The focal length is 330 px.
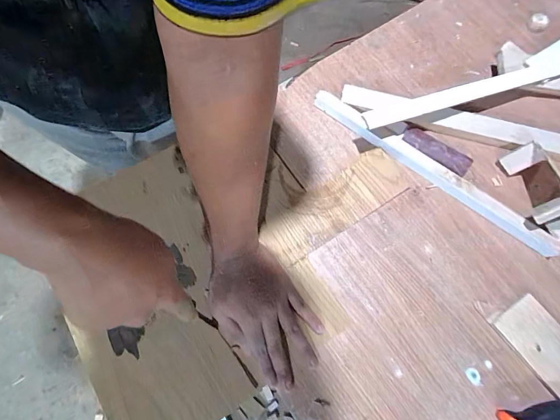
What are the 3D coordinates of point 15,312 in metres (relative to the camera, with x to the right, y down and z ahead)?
(-0.891, 0.344, 1.057)

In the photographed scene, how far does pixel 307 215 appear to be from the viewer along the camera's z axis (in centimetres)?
45.5

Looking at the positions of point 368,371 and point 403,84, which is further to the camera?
point 403,84

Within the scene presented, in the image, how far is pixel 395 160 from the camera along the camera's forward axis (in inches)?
19.46

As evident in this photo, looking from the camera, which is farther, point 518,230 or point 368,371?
point 518,230

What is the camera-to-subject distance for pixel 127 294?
23.4cm

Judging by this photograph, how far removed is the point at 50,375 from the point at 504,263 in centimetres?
125.3

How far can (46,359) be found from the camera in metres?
1.021

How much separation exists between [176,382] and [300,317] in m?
0.161

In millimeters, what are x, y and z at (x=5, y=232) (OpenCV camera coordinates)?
(-160, 13, 182)

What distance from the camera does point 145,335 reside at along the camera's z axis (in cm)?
37.9

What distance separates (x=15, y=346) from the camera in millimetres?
1023

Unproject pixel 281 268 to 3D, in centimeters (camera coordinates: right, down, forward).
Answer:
(0.1, 7.4, 41.8)

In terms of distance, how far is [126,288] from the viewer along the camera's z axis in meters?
0.232

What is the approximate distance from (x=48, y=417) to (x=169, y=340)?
3.133 ft

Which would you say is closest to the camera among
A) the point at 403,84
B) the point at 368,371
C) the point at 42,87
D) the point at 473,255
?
the point at 42,87

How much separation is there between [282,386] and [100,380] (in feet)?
0.666

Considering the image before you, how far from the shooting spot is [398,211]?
1.540 feet

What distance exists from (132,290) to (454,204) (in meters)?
0.432

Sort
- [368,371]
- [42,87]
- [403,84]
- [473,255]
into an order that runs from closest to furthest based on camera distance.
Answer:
[42,87], [368,371], [473,255], [403,84]

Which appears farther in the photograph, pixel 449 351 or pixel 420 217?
pixel 420 217

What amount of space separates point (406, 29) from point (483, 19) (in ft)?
0.434

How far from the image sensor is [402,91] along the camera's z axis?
0.533 m
